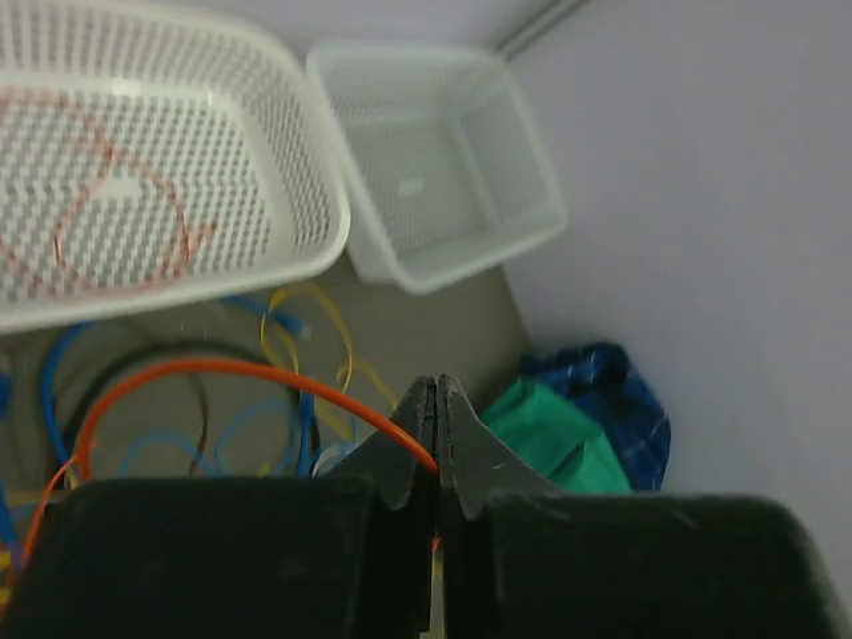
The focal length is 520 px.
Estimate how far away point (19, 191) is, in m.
0.401
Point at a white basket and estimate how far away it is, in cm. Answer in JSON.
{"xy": [454, 185], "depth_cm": 74.3}
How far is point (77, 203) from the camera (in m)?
0.425
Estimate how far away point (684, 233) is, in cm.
64.0
